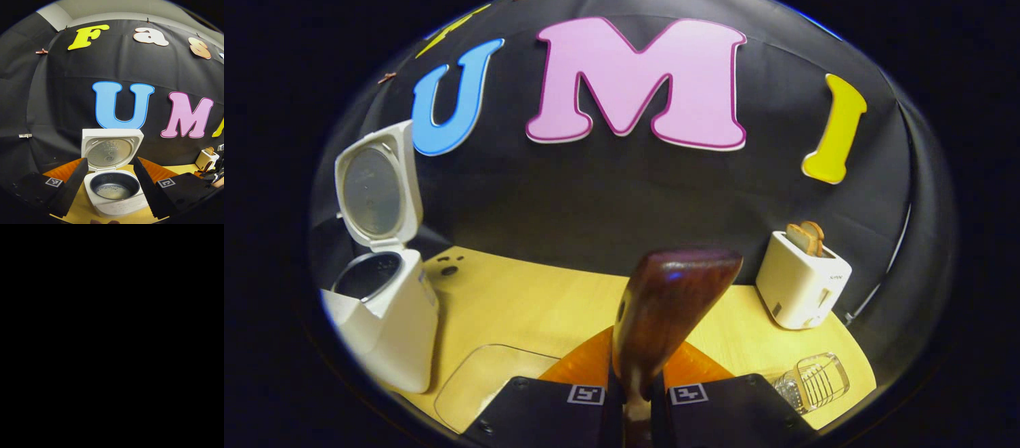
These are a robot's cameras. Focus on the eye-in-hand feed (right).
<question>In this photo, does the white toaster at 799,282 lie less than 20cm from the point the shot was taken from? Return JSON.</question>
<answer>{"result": false}</answer>
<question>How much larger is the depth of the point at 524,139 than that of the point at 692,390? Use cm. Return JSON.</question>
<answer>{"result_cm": 27}</answer>
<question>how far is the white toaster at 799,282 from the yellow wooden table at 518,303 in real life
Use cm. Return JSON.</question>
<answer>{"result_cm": 53}</answer>
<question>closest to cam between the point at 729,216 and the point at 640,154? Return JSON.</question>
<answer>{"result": "point at 640,154"}</answer>
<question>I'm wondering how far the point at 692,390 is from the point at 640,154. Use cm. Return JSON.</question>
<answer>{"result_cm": 34}</answer>
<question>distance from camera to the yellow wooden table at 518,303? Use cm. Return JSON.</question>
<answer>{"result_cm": 38}</answer>
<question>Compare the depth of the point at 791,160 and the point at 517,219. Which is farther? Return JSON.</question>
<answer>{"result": "point at 517,219"}</answer>
